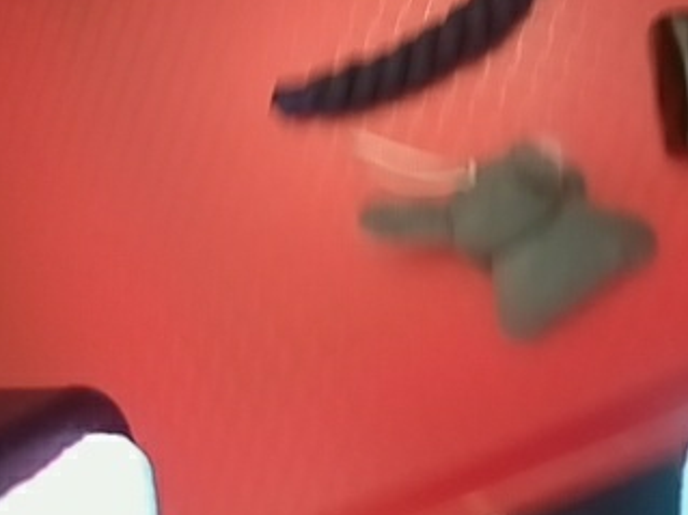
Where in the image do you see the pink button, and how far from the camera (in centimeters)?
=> Not in this picture
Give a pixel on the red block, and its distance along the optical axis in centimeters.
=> Not found
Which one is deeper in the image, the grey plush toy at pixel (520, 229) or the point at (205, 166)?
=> The point at (205, 166)
